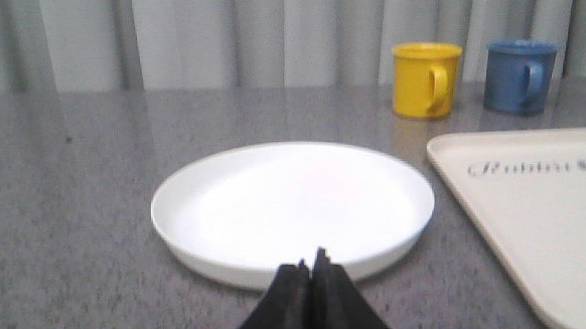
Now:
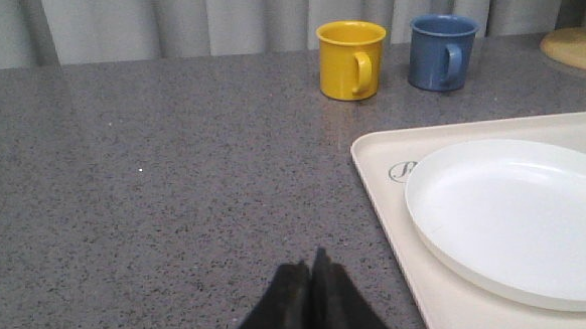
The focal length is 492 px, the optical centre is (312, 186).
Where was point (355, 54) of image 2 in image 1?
[431, 67]
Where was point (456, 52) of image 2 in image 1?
[537, 69]
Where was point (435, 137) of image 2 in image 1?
[517, 144]
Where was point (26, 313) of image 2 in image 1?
[91, 258]
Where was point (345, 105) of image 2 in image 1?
[418, 122]
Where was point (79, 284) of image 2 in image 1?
[145, 239]
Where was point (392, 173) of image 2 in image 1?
[472, 170]
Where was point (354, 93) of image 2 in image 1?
[428, 108]
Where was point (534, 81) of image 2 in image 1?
out of view
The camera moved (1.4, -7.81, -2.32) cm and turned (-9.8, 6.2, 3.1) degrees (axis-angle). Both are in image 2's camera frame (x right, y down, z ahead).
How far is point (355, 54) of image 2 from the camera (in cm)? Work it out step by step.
Match in image 1: (431, 67)
Lens distortion: small
Corrected for the turn = (431, 67) rotated by (9.8, -6.2, -3.1) degrees = (372, -29)
Disparity in y = -29 - 54 = -83 px
Pixels from centre = -29 - 186 = -215 px
Depth = (focal length · move down - pixels from centre · move ahead) / disparity = (492 · (-7.81) - (-215) · (-2.32)) / (-83) = (-3842.52 - 498.8) / (-83) = -4341.32 / (-83) = 52.3 cm
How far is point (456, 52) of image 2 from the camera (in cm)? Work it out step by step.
Match in image 1: (537, 69)
Lens distortion: small
Corrected for the turn = (537, 69) rotated by (9.8, -6.2, -3.1) degrees = (477, -28)
Disparity in y = -28 - 52 = -80 px
Pixels from centre = -28 - 186 = -214 px
Depth = (focal length · move down - pixels from centre · move ahead) / disparity = (492 · (-7.81) - (-214) · (-2.32)) / (-80) = (-3842.52 - 496.48) / (-80) = -4339 / (-80) = 54.2 cm
